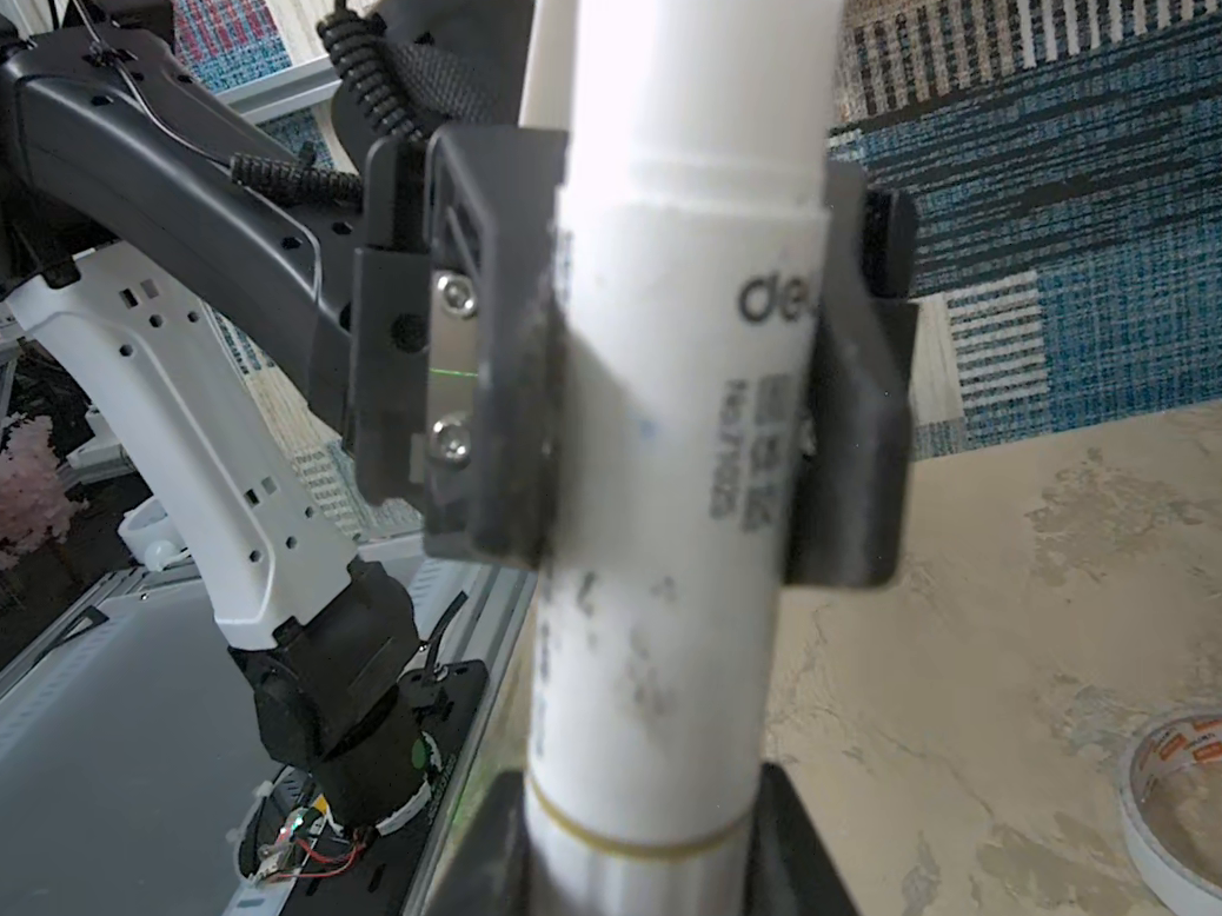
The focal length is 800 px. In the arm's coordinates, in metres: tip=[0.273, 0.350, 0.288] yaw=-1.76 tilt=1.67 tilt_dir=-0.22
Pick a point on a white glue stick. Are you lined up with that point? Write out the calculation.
White glue stick: pixel (693, 218)
Going straight down, the gripper lands at: (630, 822)
Gap right in the picture ~ 0.023 m
Gap up in the picture ~ -0.008 m (measured in the arm's xy plane; from this camera angle, the point appears above the landing spot)
Picture right, in the arm's axes = (cos(yaw), sin(yaw)) = (cos(-1.76), sin(-1.76)) = (-0.188, -0.982)
Picture up, in the arm's axes = (-sin(yaw), cos(yaw)) = (0.982, -0.188)
Move = gap right * picture right + gap up * picture up = 0.023 * (-0.188, -0.982) + (-0.008) * (0.982, -0.188) = (-0.012, -0.021) m
Goal = tip + move = (0.273, 0.350) + (-0.012, -0.021) = (0.261, 0.329) m
Length of the move = sqrt((-0.012)**2 + (-0.021)**2) = 0.024 m
Lined up (within 0.02 m)? 0.024 >= 0.02, so no
